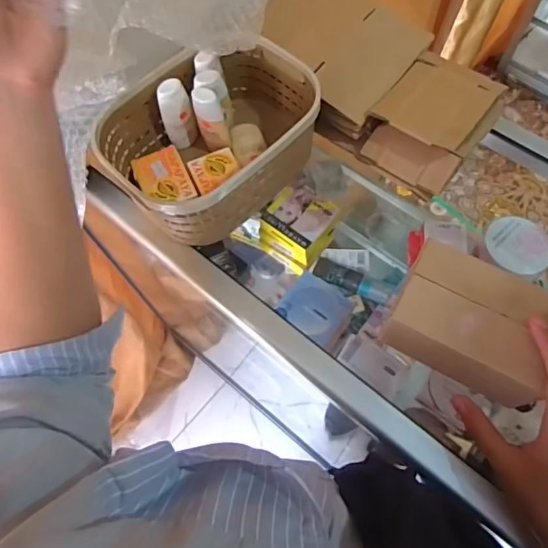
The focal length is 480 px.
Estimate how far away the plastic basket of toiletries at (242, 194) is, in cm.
51.4
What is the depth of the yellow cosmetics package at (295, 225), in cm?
71.4
